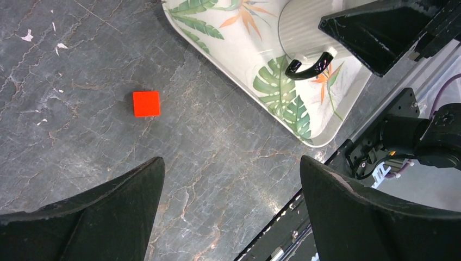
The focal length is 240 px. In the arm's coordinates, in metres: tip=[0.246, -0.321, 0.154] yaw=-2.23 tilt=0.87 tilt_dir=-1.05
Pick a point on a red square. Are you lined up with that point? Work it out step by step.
Red square: at (146, 99)
Where the gripper would land if lowered vertically: (182, 136)
Gap right in the picture: about -0.040 m
Gap up in the picture: about 0.042 m
Picture right, in the arm's axes = (cos(yaw), sin(yaw)) = (cos(-2.23), sin(-2.23)) = (-0.612, -0.790)
Picture up, in the arm's axes = (-sin(yaw), cos(yaw)) = (0.790, -0.612)
Move = gap right * picture right + gap up * picture up = -0.040 * (-0.612, -0.790) + 0.042 * (0.790, -0.612) = (0.058, 0.006) m
Target = tip + move = (0.246, -0.321) + (0.058, 0.006) = (0.304, -0.315) m
Length of the move = sqrt(0.058^2 + 0.006^2) = 0.058 m
Lined up (within 0.02 m)? 0.058 >= 0.02, so no
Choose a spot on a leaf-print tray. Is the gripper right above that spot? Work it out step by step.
Leaf-print tray: at (228, 27)
Where the gripper would land if lowered vertically: (182, 136)
Gap right in the picture: about 0.056 m
Gap up in the picture: about 0.129 m
Picture right, in the arm's axes = (cos(yaw), sin(yaw)) = (cos(-2.23), sin(-2.23)) = (-0.612, -0.790)
Picture up, in the arm's axes = (-sin(yaw), cos(yaw)) = (0.790, -0.612)
Move = gap right * picture right + gap up * picture up = 0.056 * (-0.612, -0.790) + 0.129 * (0.790, -0.612) = (0.068, -0.123) m
Target = tip + move = (0.246, -0.321) + (0.068, -0.123) = (0.314, -0.444) m
Length of the move = sqrt(0.068^2 + (-0.123)^2) = 0.141 m
Lined up (within 0.02 m)? 0.141 >= 0.02, so no
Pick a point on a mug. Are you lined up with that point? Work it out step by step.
Mug: at (311, 48)
Where the gripper would land if lowered vertically: (182, 136)
Gap right in the picture: about 0.140 m
Gap up in the picture: about 0.102 m
Picture right, in the arm's axes = (cos(yaw), sin(yaw)) = (cos(-2.23), sin(-2.23)) = (-0.612, -0.790)
Picture up, in the arm's axes = (-sin(yaw), cos(yaw)) = (0.790, -0.612)
Move = gap right * picture right + gap up * picture up = 0.140 * (-0.612, -0.790) + 0.102 * (0.790, -0.612) = (-0.005, -0.173) m
Target = tip + move = (0.246, -0.321) + (-0.005, -0.173) = (0.241, -0.494) m
Length of the move = sqrt((-0.005)^2 + (-0.173)^2) = 0.173 m
Lined up (within 0.02 m)? 0.173 >= 0.02, so no
